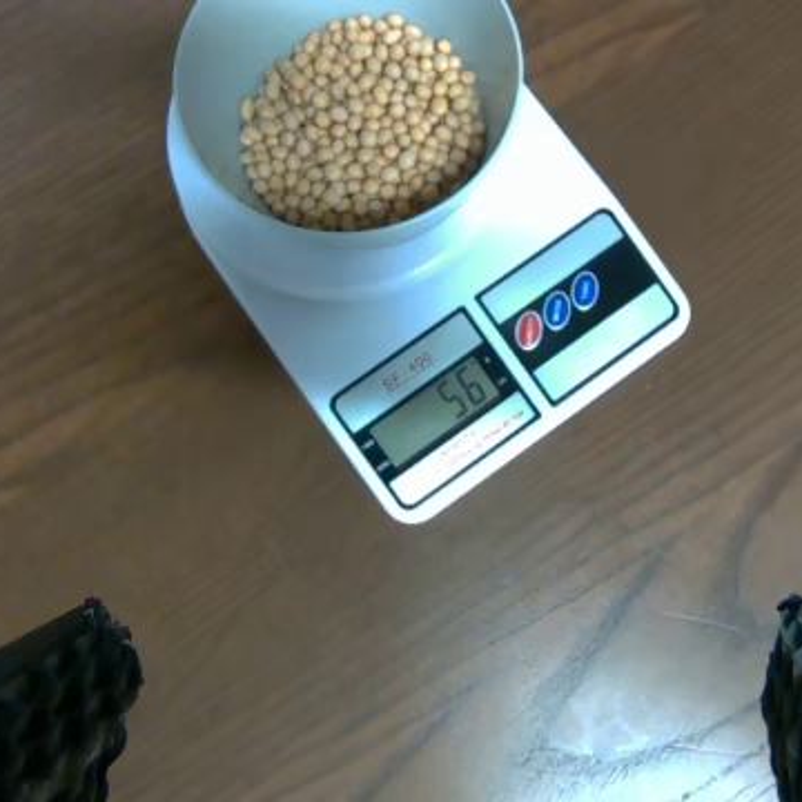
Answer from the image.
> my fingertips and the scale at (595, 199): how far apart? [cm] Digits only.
24.6
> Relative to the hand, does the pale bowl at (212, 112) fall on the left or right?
left
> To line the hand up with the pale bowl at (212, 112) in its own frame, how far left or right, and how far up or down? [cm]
left by 8.8 / up by 5.1
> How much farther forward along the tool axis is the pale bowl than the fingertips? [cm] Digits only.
21.1
